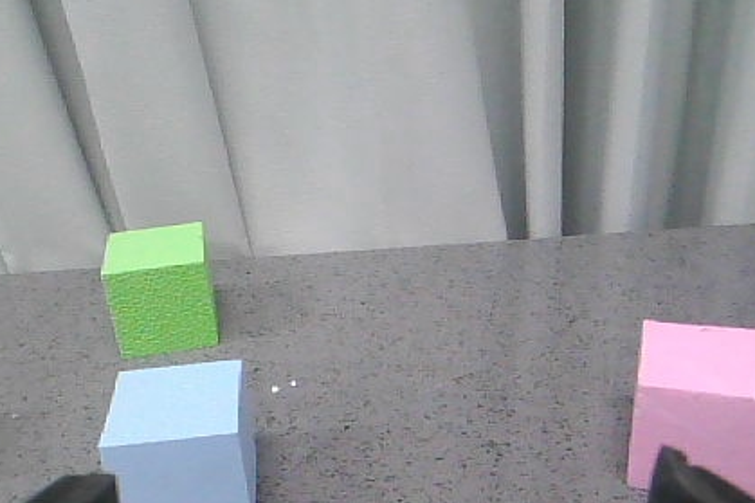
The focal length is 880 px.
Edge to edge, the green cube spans 0.062 meters.
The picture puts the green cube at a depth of 0.532 meters.
